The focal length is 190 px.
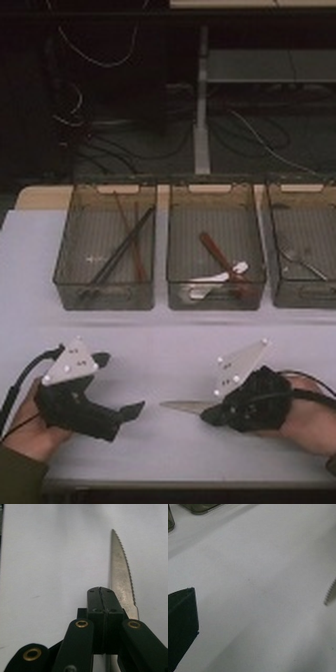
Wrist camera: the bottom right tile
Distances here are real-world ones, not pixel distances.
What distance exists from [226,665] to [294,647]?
0.045m

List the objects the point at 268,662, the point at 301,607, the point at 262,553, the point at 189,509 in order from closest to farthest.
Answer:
the point at 268,662
the point at 301,607
the point at 262,553
the point at 189,509

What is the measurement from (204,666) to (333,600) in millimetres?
106

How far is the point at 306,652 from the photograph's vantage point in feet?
0.402

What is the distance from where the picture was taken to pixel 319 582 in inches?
6.22

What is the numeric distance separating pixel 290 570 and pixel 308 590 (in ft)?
0.081

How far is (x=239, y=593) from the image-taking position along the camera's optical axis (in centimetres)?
15.0

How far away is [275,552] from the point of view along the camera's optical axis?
0.586 feet

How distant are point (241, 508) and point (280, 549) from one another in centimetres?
8.0

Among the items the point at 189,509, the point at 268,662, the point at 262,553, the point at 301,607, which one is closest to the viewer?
the point at 268,662

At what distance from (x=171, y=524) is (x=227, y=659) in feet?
0.466

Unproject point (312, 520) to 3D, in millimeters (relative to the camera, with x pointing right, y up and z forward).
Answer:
(72, 80, 214)

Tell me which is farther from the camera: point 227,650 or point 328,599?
point 328,599

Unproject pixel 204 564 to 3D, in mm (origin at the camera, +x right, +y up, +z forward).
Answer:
(-41, 20, 166)

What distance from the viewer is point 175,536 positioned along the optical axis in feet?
0.614

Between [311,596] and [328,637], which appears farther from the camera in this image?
[311,596]

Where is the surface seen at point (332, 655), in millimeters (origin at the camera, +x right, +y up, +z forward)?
(54, -45, 121)

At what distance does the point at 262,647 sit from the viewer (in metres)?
0.124

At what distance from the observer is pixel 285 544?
0.187 m

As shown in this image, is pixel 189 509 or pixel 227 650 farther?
pixel 189 509

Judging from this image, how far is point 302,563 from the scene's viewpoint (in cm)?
17.2

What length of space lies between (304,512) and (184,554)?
150 millimetres

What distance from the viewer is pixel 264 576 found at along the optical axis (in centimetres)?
16.0
